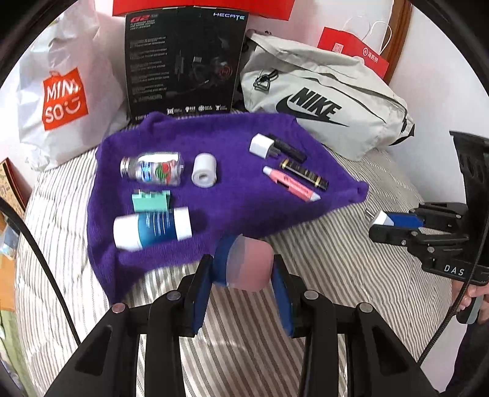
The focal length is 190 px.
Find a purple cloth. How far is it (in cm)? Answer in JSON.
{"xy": [232, 147], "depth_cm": 28.6}
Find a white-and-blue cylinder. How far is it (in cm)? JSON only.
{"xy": [153, 227], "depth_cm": 15.1}
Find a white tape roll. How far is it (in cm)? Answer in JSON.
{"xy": [204, 170], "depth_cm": 21.5}
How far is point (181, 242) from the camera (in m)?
0.150
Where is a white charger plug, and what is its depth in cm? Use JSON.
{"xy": [261, 146], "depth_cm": 26.5}
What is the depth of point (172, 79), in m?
0.259
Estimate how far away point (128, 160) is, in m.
0.197
